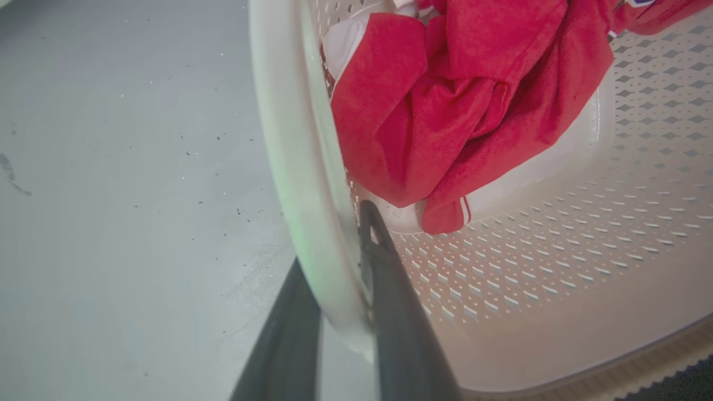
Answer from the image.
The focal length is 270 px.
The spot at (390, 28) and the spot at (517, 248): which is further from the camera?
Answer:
Depth comparison of the spot at (390, 28) and the spot at (517, 248): the farther is the spot at (517, 248).
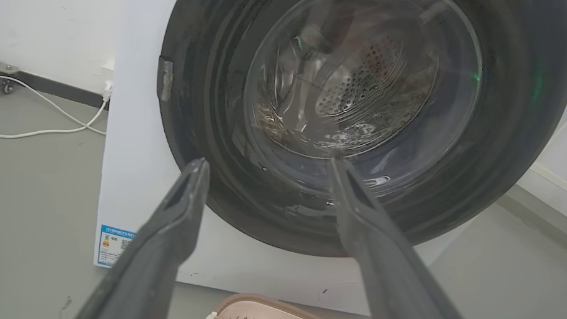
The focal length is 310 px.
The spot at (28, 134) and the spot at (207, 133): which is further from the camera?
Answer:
Depth comparison of the spot at (28, 134) and the spot at (207, 133): the farther is the spot at (28, 134).
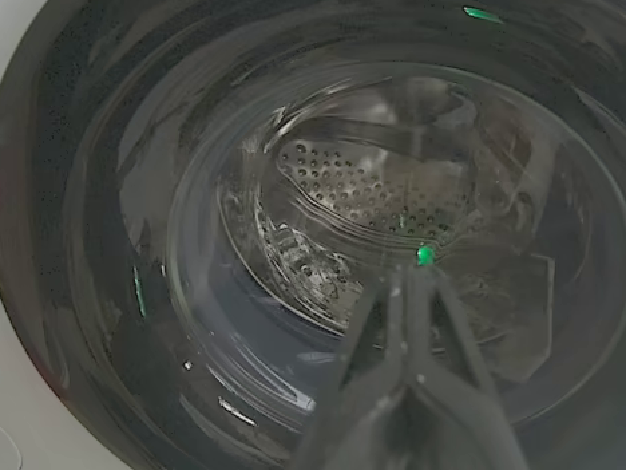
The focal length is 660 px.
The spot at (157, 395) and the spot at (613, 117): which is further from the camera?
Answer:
Depth comparison of the spot at (157, 395) and the spot at (613, 117): the farther is the spot at (157, 395).
